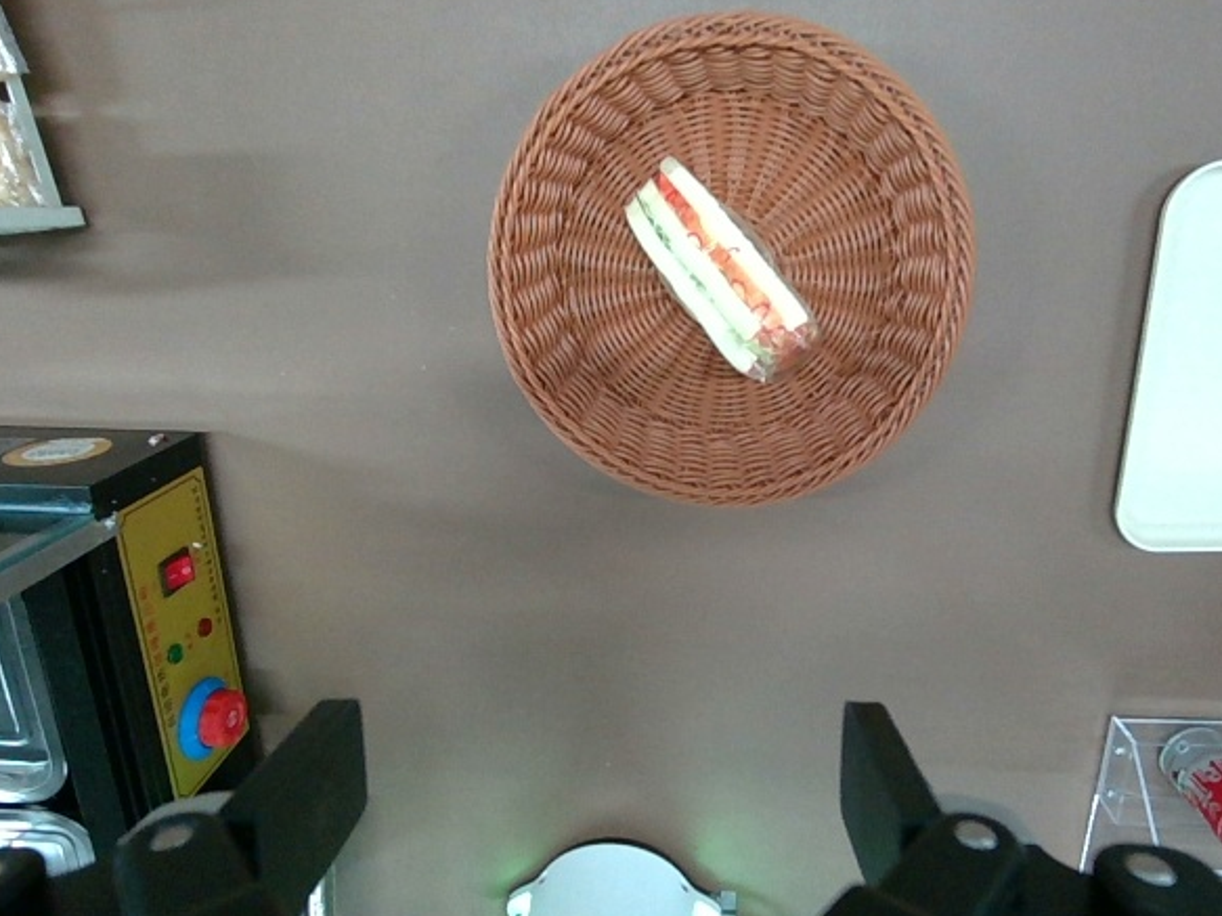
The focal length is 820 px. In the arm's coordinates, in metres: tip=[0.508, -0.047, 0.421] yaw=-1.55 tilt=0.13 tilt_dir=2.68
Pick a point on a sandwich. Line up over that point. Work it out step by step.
Sandwich: pixel (722, 269)
Going straight down, the gripper lands at: (686, 361)
Offset right in the picture ~ 0.022 m
Offset up in the picture ~ 0.067 m
Picture right, in the arm's axes = (cos(yaw), sin(yaw)) = (cos(-1.55), sin(-1.55)) = (0.021, -1.000)
Picture up, in the arm's axes = (-sin(yaw), cos(yaw)) = (1.000, 0.021)
Move = offset right * picture right + offset up * picture up = 0.022 * (0.021, -1.000) + 0.067 * (1.000, 0.021) = (0.067, -0.021) m
Goal = tip + move = (0.508, -0.047) + (0.067, -0.021) = (0.575, -0.068) m
Length of the move = sqrt(0.067**2 + (-0.021)**2) = 0.070 m
Lined up before moving (within 0.02 m)? 0.070 >= 0.02, so no
